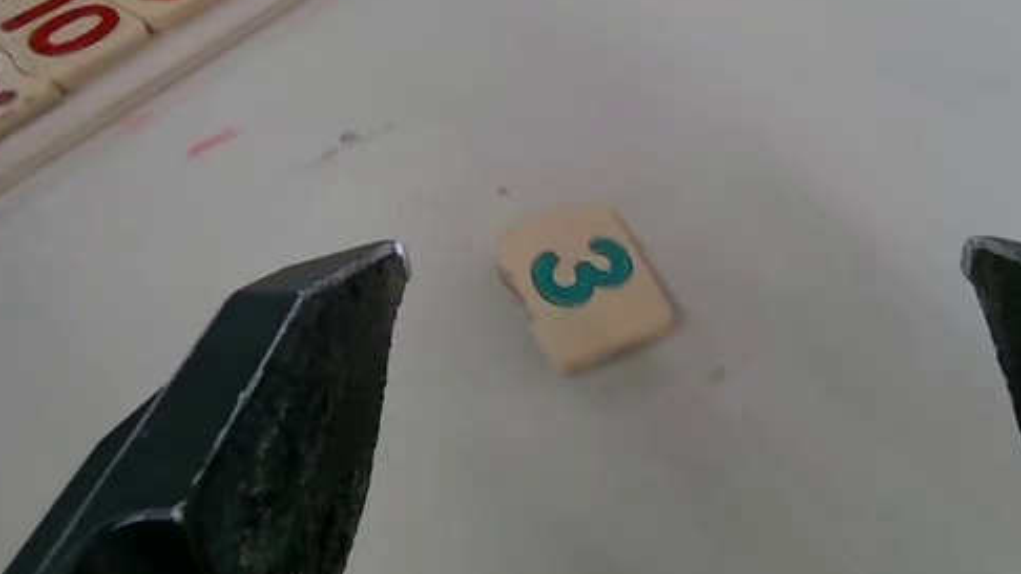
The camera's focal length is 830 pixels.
the tile at <576, 265> width estimate (inches)	1.1
the tile at <576, 265> depth estimate (inches)	6.6
